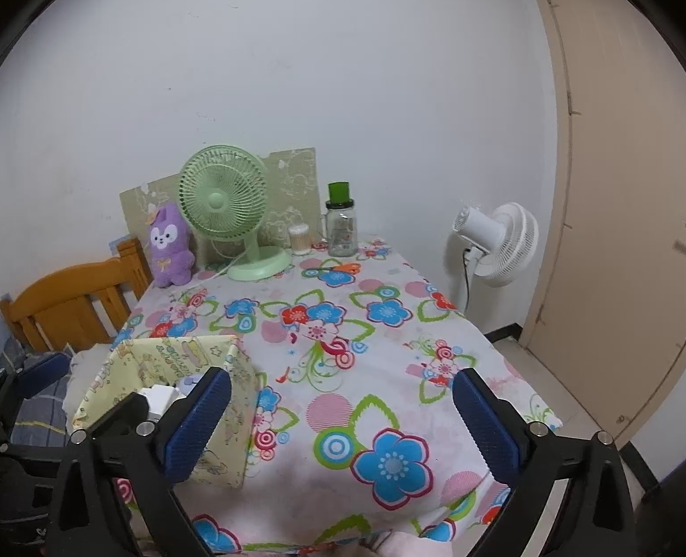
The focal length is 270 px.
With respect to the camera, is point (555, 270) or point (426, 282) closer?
point (426, 282)

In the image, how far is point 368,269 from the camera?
628 millimetres

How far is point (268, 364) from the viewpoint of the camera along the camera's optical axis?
1.240ft

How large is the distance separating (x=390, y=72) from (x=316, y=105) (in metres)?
0.25

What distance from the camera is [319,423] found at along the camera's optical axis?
0.29 meters

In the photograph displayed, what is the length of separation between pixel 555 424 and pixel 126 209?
3.441 ft

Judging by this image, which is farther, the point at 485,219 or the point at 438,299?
the point at 485,219

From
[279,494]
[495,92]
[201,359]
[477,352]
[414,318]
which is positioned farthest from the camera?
[495,92]

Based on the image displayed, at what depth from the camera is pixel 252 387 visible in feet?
1.01

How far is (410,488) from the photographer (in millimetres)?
206

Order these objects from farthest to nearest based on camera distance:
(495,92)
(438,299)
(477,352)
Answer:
(495,92)
(438,299)
(477,352)

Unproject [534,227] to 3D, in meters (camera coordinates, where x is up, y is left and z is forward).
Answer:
(0.158, -0.565, 0.657)

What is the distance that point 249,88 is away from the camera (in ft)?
1.86

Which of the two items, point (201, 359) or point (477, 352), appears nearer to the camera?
point (201, 359)

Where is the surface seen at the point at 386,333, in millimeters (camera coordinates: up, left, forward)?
(-87, -70, 424)

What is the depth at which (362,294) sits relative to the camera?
53.6cm

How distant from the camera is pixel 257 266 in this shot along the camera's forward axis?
644 mm

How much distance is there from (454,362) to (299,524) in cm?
29.1

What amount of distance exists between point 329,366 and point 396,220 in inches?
23.59

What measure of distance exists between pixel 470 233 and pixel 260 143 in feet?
2.12

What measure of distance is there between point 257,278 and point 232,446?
453 mm

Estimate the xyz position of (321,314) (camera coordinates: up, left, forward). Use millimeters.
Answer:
(-63, 39, 487)

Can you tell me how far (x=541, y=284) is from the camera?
1091 mm
